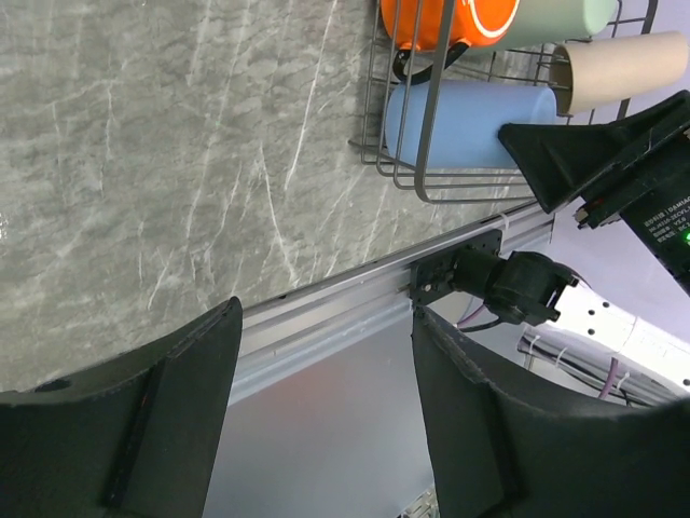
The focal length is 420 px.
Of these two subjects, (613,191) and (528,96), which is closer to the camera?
(613,191)

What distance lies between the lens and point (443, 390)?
10.3 centimetres

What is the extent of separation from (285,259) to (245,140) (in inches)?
4.72

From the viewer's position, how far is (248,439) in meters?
0.45

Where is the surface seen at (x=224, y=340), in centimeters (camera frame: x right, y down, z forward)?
(-3.6, 2.4, 12.8)

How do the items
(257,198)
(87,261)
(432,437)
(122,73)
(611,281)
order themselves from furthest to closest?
1. (611,281)
2. (257,198)
3. (87,261)
4. (122,73)
5. (432,437)

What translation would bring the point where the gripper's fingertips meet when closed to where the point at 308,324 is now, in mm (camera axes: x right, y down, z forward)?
(-32, 50, 309)

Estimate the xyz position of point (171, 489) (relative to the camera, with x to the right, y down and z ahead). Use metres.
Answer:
(-0.038, 0.050, 0.092)

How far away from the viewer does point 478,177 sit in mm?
583

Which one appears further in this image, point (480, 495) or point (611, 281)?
point (611, 281)

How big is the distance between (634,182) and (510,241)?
438 mm

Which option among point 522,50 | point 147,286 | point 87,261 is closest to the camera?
point 87,261

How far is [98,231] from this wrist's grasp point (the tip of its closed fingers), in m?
0.23

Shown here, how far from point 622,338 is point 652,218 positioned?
240 millimetres

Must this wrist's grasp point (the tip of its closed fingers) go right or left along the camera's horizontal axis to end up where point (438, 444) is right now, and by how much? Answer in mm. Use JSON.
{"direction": "right", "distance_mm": 30}

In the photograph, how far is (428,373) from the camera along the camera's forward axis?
4.73 inches

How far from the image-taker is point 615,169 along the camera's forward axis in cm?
26.1

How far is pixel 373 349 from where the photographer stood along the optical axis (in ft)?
1.78

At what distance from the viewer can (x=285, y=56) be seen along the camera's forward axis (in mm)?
349

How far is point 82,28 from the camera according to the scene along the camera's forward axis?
0.26 meters

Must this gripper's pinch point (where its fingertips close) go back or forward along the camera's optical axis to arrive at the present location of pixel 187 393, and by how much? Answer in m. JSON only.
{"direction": "back", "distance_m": 0.050}

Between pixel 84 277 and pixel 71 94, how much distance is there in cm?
12.5

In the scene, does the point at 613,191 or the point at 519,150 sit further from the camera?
the point at 519,150

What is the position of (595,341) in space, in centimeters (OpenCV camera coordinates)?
(28.1, 8.9, 46.6)

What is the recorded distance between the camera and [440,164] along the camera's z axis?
0.37m

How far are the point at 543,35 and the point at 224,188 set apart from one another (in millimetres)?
314

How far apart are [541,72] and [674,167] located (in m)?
0.42
